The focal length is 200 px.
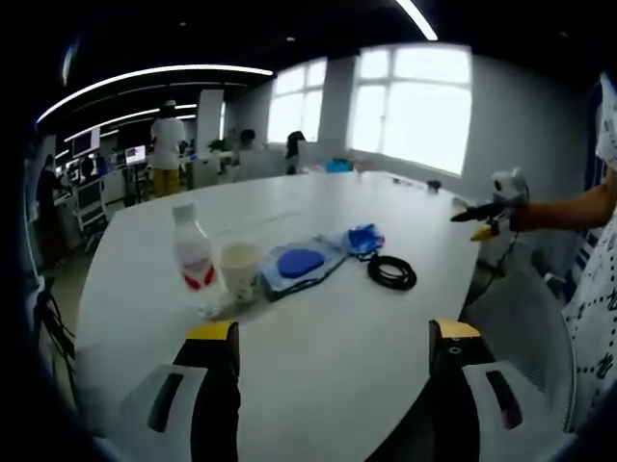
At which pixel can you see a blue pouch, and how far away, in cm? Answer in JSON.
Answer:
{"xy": [362, 239], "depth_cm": 53.5}

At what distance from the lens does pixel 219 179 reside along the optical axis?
9.115ft

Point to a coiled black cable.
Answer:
(391, 273)

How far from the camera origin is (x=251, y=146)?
2.11 metres

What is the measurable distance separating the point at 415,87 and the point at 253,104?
4075mm

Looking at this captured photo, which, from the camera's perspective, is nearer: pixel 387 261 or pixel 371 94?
pixel 387 261

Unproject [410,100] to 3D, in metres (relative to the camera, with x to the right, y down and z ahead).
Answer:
(1.068, -1.785, 2.076)

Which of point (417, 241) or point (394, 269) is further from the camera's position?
point (417, 241)

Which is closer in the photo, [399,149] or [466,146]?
[466,146]

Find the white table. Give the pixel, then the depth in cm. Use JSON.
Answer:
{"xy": [328, 327], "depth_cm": 28.9}

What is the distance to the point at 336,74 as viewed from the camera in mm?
2580

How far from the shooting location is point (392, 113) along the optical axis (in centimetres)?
229.8

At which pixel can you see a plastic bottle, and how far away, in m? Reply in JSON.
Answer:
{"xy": [193, 258], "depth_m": 0.217}

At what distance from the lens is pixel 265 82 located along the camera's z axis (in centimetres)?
371.8

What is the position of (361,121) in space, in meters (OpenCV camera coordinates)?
(0.485, -1.712, 2.660)

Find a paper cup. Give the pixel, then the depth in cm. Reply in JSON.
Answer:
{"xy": [240, 271], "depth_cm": 27.3}

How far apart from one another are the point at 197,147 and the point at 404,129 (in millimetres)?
4997

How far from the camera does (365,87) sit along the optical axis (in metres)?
2.40

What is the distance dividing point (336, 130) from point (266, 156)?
1.70 metres

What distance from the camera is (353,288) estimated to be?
0.38 metres

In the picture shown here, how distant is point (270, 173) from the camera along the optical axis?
5.835 feet

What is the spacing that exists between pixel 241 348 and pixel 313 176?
123.7 cm
